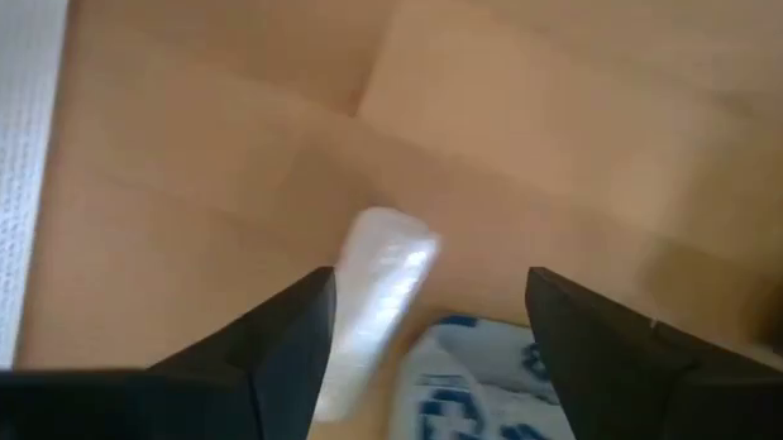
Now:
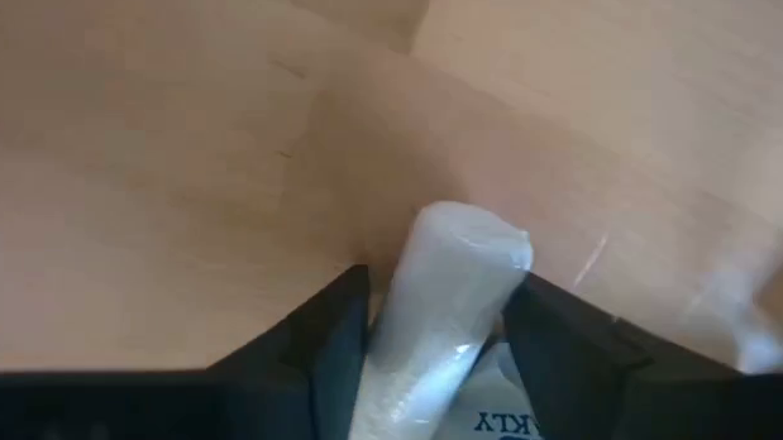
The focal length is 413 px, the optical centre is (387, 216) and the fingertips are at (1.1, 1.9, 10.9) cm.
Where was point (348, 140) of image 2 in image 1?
[315, 174]
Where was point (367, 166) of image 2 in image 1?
[327, 189]
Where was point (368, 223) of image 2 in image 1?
[329, 226]
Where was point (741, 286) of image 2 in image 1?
[625, 276]
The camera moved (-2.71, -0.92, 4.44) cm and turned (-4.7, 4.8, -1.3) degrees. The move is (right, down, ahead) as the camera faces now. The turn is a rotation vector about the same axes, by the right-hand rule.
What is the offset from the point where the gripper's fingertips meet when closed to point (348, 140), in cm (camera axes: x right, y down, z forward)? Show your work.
Match in image 1: (315, 174)
Lens distortion: small
With the camera's turn undone = (315, 174) rotated by (4.7, -4.8, 1.3) degrees = (279, 136)
Disparity in x = 279 - 348 = -69 px
Pixels from centre = 279 - 387 = -108 px
Depth = (focal length · move right - pixels from centre · move ahead) / disparity = (413 · (-2.71) - (-108) · 4.44) / (-69) = (-1119.23 - (-479.52)) / (-69) = -639.71 / (-69) = 9.3 cm
Right of the camera = (x - centre x) · depth / focal length = (348 - 387) · 9.3 / 413 = -0.9 cm
Down from the camera = (y - centre y) · depth / focal length = (140 - 216) · 9.3 / 413 = -1.7 cm
Offset = (right, down, depth) - fingertips = (-0.9, -1.7, 9.3) - (1.1, 1.9, 10.9) = (-2.0, -3.6, -1.6) cm
Between the fingers? no
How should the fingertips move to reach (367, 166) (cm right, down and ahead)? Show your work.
Match in image 1: (327, 189)
Lens distortion: small
With the camera's turn undone = (327, 189) rotated by (4.7, -4.8, 1.3) degrees = (291, 152)
Disparity in x = 291 - 367 = -76 px
Pixels from centre = 291 - 387 = -96 px
Depth = (focal length · move right - pixels from centre · move ahead) / disparity = (413 · (-2.71) - (-96) · 4.44) / (-76) = (-1119.23 - (-426.24)) / (-76) = -692.99 / (-76) = 9.1 cm
Right of the camera = (x - centre x) · depth / focal length = (367 - 387) · 9.1 / 413 = -0.4 cm
Down from the camera = (y - centre y) · depth / focal length = (166 - 216) · 9.1 / 413 = -1.1 cm
Offset = (right, down, depth) - fingertips = (-0.4, -1.1, 9.1) - (1.1, 1.9, 10.9) = (-1.5, -3.0, -1.8) cm
Between the fingers? no
